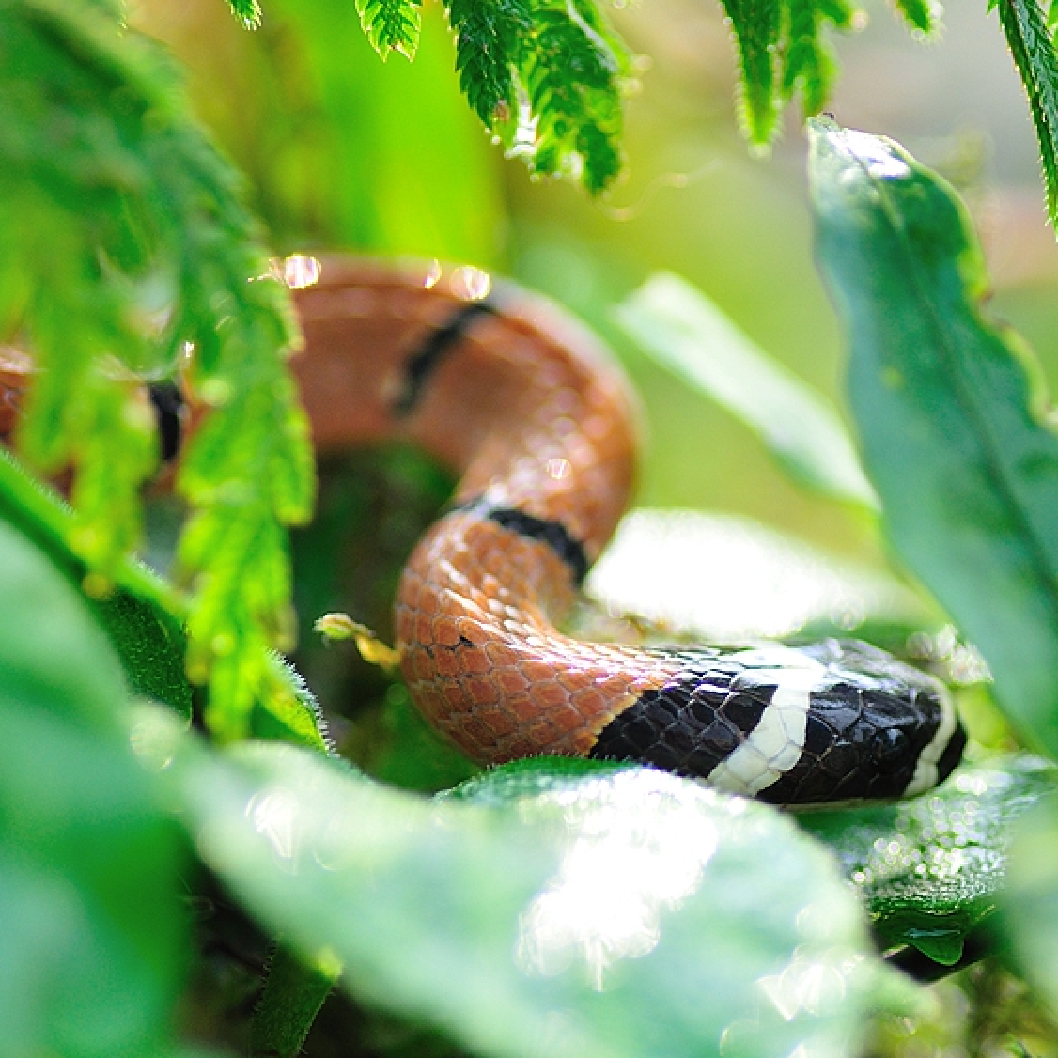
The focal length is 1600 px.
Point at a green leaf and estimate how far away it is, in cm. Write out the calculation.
Location: (568, 929)
Edge pixels: (194, 809), (859, 1017)
Apparent size = sqrt((859 - 194)**2 + (1017 - 809)**2) = 697 px
Real size ~ 4.0 cm
Distance from the camera = focal length * real size / apparent size = 1600 * 4.0 / 697 = 9.2 cm
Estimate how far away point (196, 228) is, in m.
0.105
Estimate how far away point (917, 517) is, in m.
0.138
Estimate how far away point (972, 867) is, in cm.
13.4
